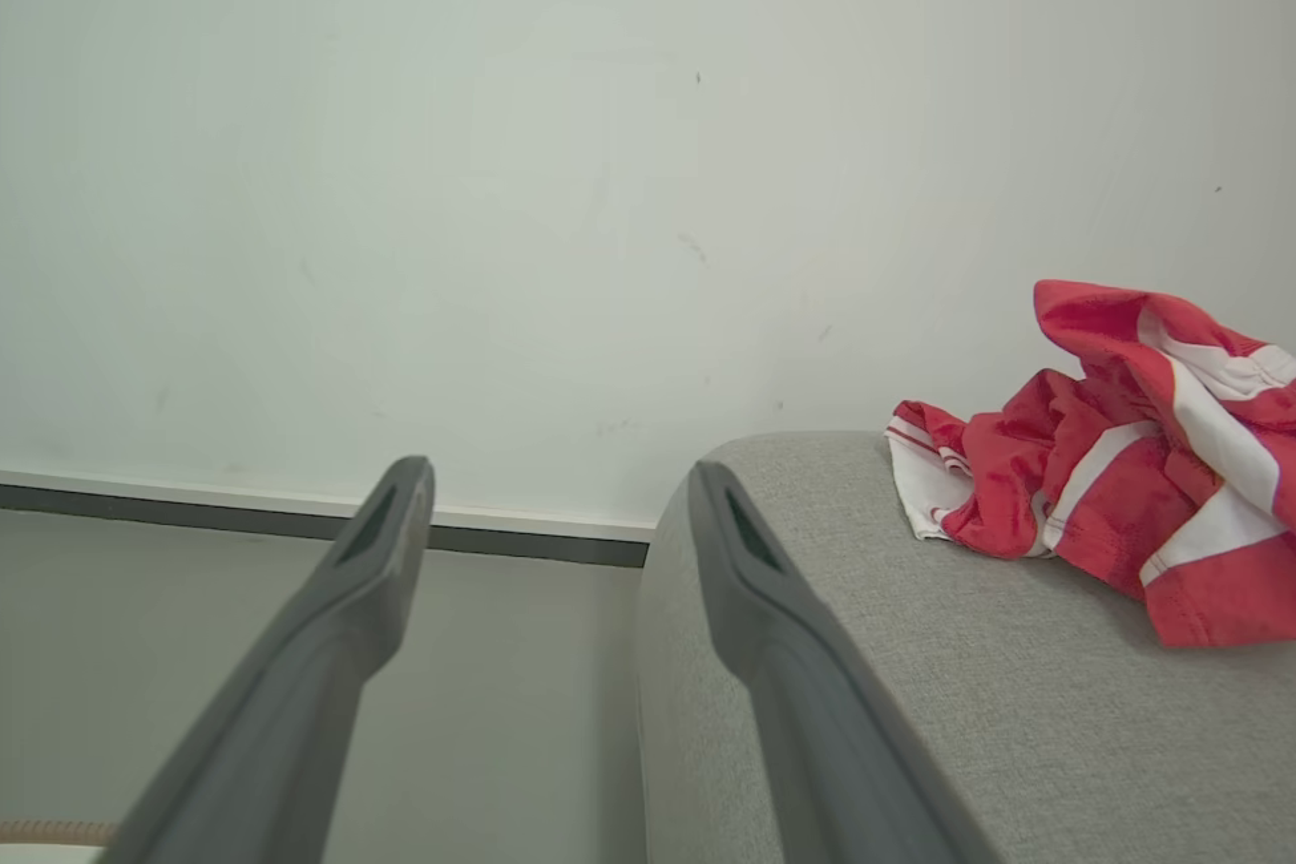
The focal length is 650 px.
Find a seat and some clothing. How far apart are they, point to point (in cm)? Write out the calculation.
Seat: pixel (982, 706), depth ≈ 27.7 cm
Clothing: pixel (1155, 467), depth ≈ 30.1 cm
Gap across the image ≈ 14.5 cm
Depth gap = 30.1 - 27.7 = 2.4 cm
Straight-line distance = √(gap across the image² + depth gap²) = √(14.5² + 2.4²) = 14.7 cm
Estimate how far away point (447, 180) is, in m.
0.678
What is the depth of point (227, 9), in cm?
61.3
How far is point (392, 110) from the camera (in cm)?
65.0
